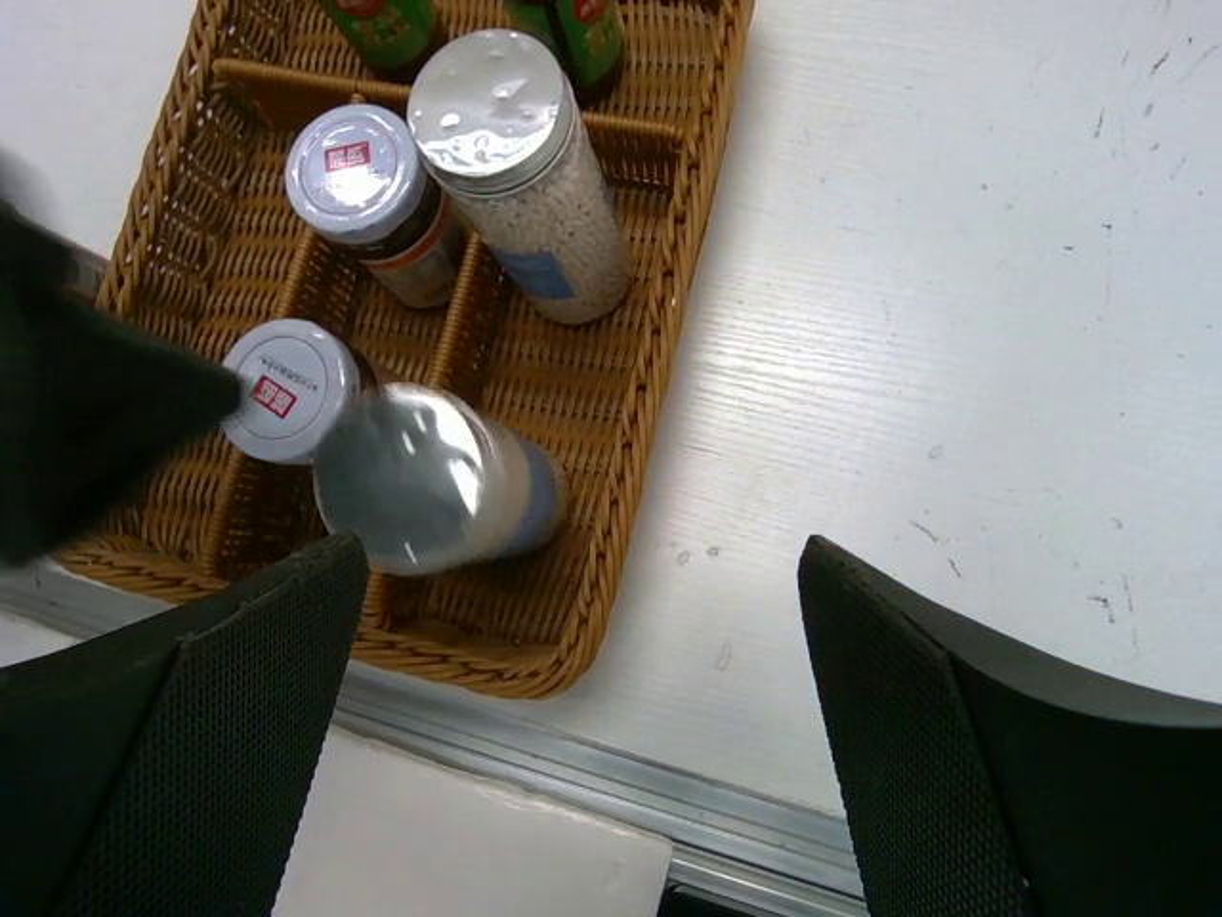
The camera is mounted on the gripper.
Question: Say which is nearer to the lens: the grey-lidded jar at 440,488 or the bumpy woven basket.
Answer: the grey-lidded jar

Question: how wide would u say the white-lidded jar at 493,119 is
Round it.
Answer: Close to 2 inches.

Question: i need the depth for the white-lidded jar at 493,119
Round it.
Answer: I'd estimate 10 inches.

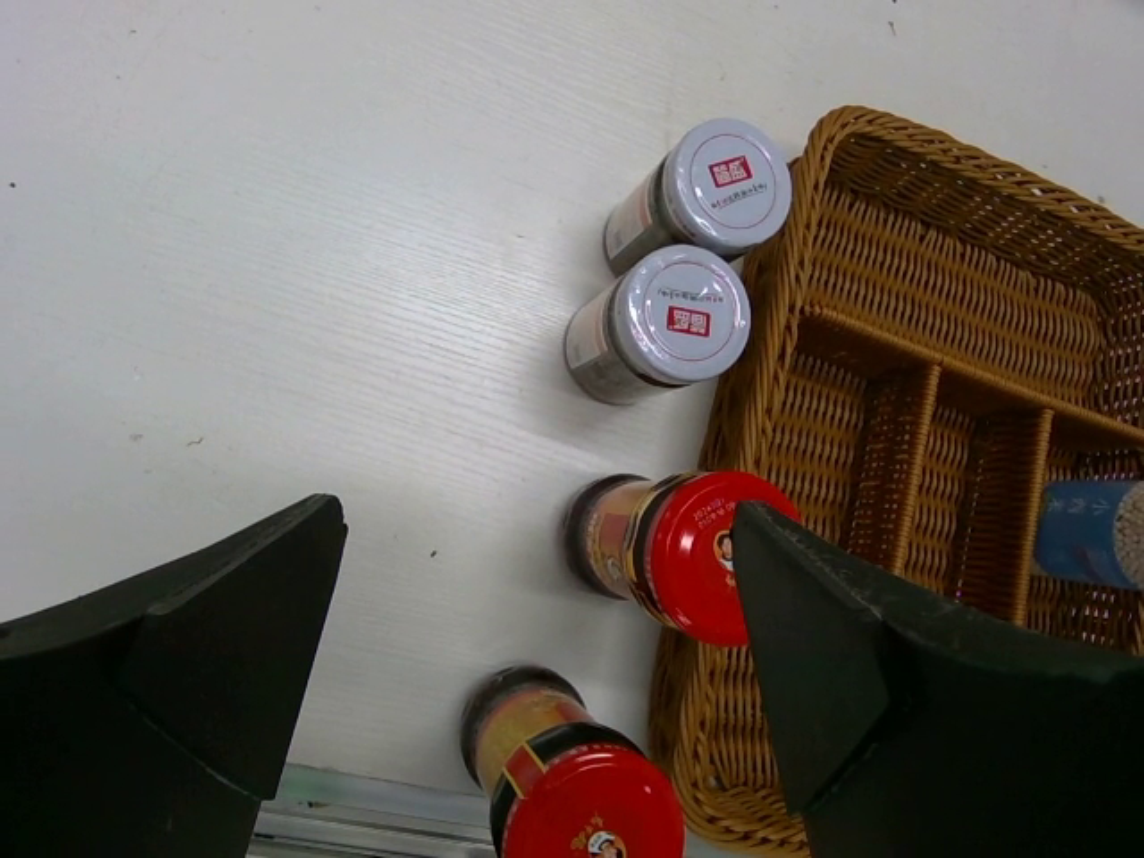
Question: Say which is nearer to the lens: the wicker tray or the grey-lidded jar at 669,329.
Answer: the grey-lidded jar

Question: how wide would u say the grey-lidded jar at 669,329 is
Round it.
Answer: Close to 2 inches.

